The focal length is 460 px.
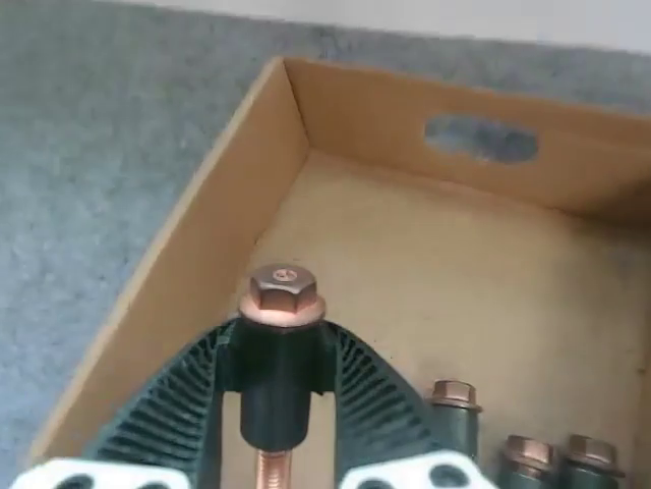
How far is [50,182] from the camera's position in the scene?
295mm

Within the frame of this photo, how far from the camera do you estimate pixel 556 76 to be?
0.258m

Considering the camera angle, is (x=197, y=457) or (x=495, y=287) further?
(x=495, y=287)

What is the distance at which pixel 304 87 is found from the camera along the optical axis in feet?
0.741

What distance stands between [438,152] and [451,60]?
0.089 meters

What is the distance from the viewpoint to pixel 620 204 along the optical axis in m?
0.208

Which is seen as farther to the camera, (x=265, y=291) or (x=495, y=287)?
(x=495, y=287)

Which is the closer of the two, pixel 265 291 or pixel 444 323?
pixel 265 291

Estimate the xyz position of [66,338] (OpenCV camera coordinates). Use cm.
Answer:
(-14.0, 4.9, 24.1)

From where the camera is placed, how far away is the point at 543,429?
7.37 inches

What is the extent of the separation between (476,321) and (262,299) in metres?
0.134

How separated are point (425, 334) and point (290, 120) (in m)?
0.126

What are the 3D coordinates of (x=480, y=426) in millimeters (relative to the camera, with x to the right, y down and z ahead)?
(61, 75, 190)

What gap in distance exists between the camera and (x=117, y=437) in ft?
0.266

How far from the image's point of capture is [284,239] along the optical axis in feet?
0.802

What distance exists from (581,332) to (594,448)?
0.167 ft

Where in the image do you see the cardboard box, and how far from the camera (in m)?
[357,111], 0.226 m

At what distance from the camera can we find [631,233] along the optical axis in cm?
21.9
